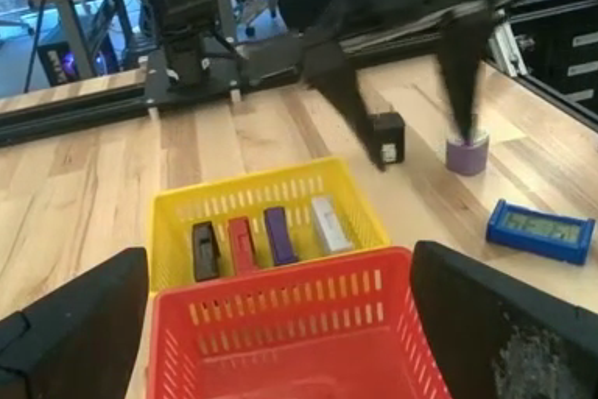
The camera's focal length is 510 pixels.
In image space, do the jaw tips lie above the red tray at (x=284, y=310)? Yes
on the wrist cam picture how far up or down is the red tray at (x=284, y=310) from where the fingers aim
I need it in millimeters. 128 mm down
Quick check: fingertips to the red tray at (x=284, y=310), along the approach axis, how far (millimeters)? About 165 mm
